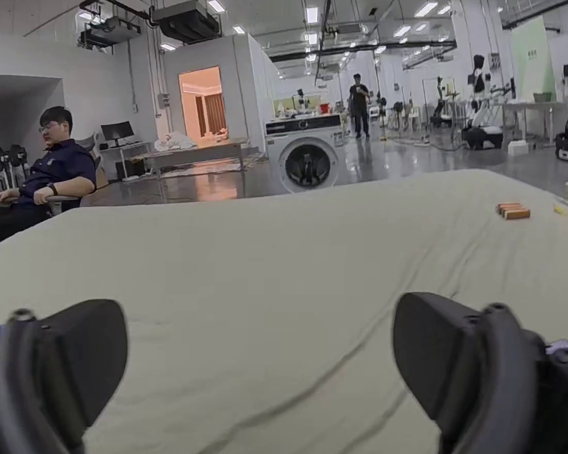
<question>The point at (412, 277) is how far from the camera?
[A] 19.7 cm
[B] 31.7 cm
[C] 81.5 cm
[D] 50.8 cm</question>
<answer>D</answer>
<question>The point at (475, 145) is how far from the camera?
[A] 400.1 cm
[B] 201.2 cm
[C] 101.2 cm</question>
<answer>A</answer>
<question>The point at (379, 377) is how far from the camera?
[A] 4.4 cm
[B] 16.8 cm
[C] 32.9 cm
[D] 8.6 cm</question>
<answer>C</answer>
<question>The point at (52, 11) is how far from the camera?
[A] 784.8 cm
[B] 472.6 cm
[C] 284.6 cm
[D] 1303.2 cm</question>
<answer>B</answer>
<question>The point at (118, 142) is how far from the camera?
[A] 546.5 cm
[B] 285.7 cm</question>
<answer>A</answer>
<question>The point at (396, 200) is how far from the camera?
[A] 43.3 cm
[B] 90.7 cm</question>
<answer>B</answer>
